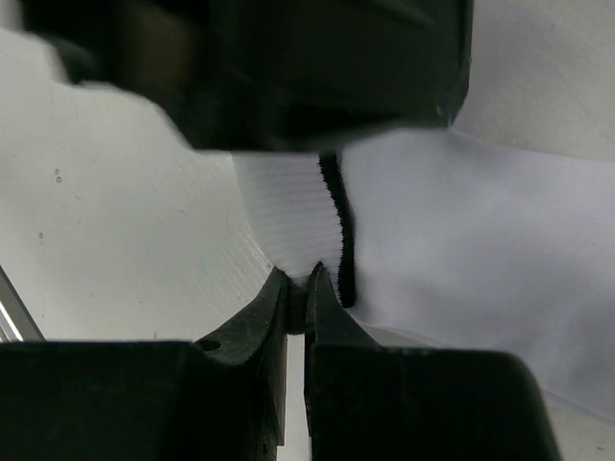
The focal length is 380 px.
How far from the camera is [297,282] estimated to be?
12.5 cm

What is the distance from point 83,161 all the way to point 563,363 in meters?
0.254

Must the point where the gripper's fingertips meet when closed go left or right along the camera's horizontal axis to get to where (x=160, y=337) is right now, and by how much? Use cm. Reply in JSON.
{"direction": "left", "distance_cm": 7.8}

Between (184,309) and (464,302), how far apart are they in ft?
0.447

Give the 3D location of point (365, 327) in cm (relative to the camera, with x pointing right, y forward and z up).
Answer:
(2.1, 15.9, -4.1)

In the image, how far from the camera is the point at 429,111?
95 millimetres

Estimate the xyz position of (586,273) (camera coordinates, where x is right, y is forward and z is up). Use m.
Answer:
(0.094, 0.129, -0.015)

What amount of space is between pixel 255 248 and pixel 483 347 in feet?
0.345

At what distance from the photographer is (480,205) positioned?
0.141 metres

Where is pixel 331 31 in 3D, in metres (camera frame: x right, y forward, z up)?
(0.003, 0.062, 0.032)

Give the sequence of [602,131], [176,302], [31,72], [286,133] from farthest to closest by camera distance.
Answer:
[31,72]
[176,302]
[602,131]
[286,133]

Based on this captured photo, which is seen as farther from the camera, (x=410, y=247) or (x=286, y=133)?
(x=410, y=247)

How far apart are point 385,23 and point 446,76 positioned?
0.029 m

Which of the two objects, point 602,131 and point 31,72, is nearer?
point 602,131

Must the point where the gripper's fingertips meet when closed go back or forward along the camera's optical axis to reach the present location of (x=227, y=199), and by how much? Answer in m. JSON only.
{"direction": "forward", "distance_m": 0.033}

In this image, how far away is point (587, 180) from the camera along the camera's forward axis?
0.128m

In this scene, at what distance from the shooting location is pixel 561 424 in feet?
0.442

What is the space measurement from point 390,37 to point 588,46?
0.097 metres

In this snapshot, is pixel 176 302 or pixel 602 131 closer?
pixel 602 131

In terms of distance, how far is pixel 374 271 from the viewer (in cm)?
15.5

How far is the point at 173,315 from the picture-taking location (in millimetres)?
199

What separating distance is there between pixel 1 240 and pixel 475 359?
31.2cm

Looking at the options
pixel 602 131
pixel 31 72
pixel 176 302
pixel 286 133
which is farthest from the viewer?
pixel 31 72

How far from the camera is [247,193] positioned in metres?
0.134

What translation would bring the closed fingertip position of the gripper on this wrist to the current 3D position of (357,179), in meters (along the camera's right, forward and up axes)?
(0.023, 0.007, 0.039)

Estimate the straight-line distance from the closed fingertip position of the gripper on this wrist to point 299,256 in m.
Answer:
0.015

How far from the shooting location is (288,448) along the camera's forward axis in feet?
0.573
